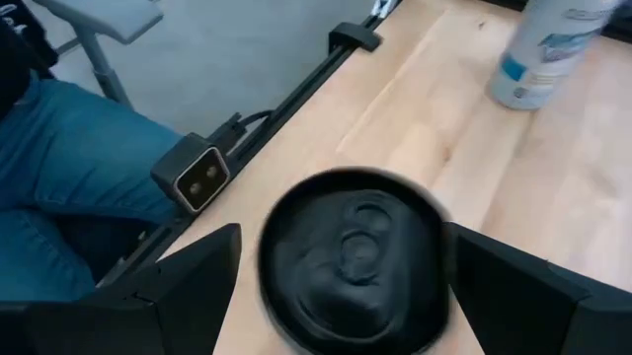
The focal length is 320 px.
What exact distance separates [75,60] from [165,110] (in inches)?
22.80

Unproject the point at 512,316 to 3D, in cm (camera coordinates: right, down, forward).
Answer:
(4.6, 3.2, 7.4)

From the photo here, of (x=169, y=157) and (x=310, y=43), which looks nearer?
(x=169, y=157)

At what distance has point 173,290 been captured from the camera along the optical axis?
0.210 feet

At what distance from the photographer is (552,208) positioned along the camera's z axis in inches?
10.18

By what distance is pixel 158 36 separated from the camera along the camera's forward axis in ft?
5.746

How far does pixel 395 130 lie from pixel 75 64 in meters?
1.827

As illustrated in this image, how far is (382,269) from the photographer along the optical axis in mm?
96

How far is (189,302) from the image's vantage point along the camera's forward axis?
0.071 m

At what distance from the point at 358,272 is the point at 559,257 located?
22.4 centimetres

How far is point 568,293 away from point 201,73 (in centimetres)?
172.4

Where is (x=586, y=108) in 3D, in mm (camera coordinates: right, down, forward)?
(273, -70, 315)

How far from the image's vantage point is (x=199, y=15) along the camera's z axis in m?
1.854

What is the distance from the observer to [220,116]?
1.415 meters

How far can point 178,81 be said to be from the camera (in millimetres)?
1551

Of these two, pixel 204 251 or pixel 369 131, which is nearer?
pixel 204 251

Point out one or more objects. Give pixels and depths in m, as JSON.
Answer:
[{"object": "dark-topped can", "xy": [355, 258], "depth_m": 0.098}]

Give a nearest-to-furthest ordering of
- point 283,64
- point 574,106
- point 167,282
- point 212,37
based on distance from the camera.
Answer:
point 167,282, point 574,106, point 283,64, point 212,37
